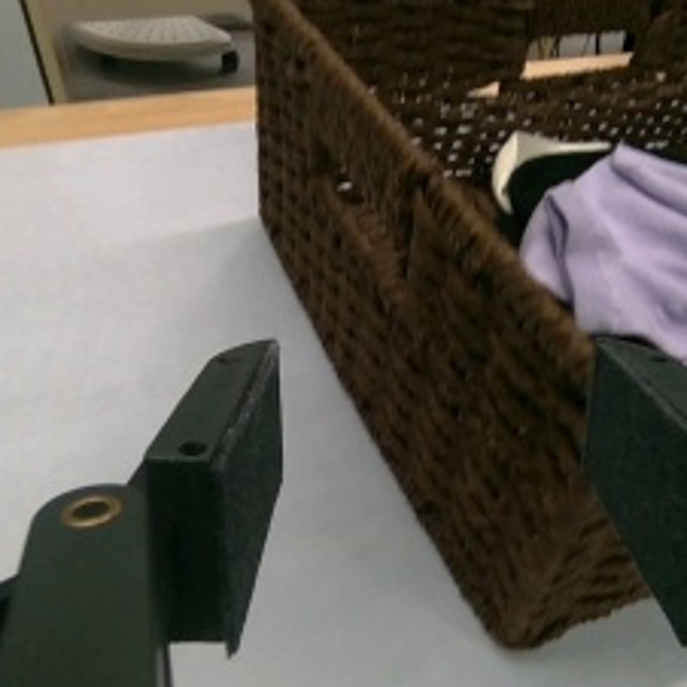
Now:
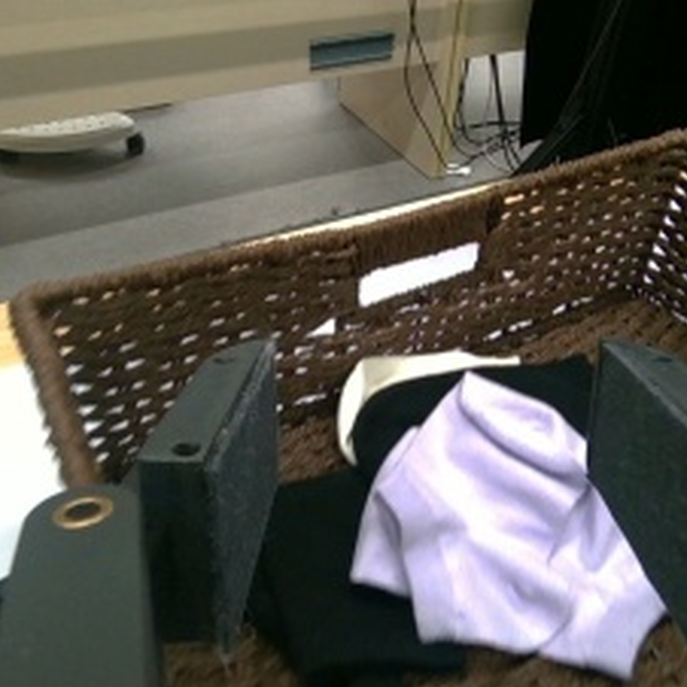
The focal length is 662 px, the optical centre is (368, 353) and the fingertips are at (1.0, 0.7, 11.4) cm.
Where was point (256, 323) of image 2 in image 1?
[435, 66]
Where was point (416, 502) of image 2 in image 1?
[582, 213]
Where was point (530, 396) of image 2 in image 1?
[683, 165]
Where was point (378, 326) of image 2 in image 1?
[537, 99]
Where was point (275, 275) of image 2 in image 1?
[459, 14]
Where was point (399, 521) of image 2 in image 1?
[567, 222]
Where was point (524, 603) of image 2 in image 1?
[671, 323]
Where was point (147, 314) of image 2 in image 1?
[348, 27]
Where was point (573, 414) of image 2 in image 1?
out of view
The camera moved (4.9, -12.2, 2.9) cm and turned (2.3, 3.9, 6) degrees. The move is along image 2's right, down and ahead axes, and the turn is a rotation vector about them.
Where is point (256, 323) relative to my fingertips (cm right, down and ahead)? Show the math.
In image 1: (435, 66)
Lens distortion: small
Corrected for the turn = (435, 66) rotated by (-2.3, -3.9, -6) degrees = (361, 95)
Disparity in y = 95 - 323 = -228 px
Pixels from centre = 95 - 353 = -258 px
Depth = (focal length * move down - pixels from centre * move ahead) / disparity = (662 * (-12.2) - (-258) * 2.9) / (-228) = (-8076.4 - (-748.2)) / (-228) = -7328.2 / (-228) = 32.1 cm
Right of the camera = (x - centre x) * depth / focal length = (256 - 368) * 32.1 / 662 = -5.4 cm
Down from the camera = (y - centre y) * depth / focal length = (323 - 353) * 32.1 / 662 = -1.5 cm
From the fingertips = (right, down, depth) - fingertips = (-5.4, -1.5, 32.1) - (1.0, 0.7, 11.4) = (-6.4, -2.2, 20.7) cm
Would the fingertips close on that exact spot? no
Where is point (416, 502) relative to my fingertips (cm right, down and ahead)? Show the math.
In image 1: (582, 213)
Lens distortion: small
Corrected for the turn = (582, 213) rotated by (-2.3, -3.9, -6) degrees = (518, 224)
Disparity in y = 224 - 502 = -278 px
Pixels from centre = 224 - 353 = -129 px
Depth = (focal length * move down - pixels from centre * move ahead) / disparity = (662 * (-12.2) - (-129) * 2.9) / (-278) = (-8076.4 - (-374.1)) / (-278) = -7702.3 / (-278) = 27.7 cm
Right of the camera = (x - centre x) * depth / focal length = (416 - 368) * 27.7 / 662 = 2.0 cm
Down from the camera = (y - centre y) * depth / focal length = (502 - 353) * 27.7 / 662 = 6.2 cm
From the fingertips = (right, down, depth) - fingertips = (2.0, 6.2, 27.7) - (1.0, 0.7, 11.4) = (1.0, 5.5, 16.3) cm
Would the fingertips close on that exact spot? no
